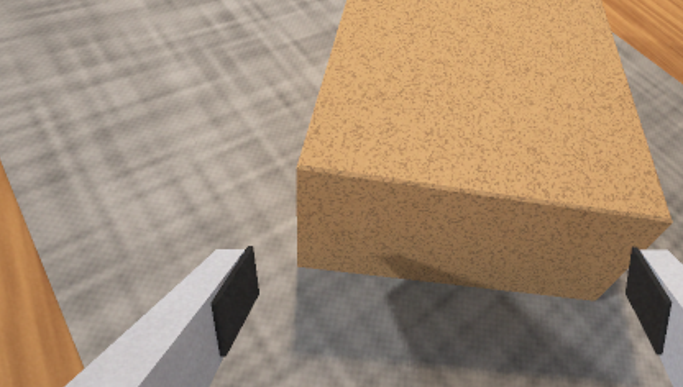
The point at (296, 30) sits 22.6 centimetres from the camera.
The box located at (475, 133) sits 13.0 centimetres from the camera.
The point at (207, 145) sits 18.8 centimetres from the camera.
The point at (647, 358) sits 14.8 centimetres from the camera.
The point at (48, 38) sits 21.4 centimetres from the camera.
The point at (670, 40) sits 24.4 centimetres from the camera.
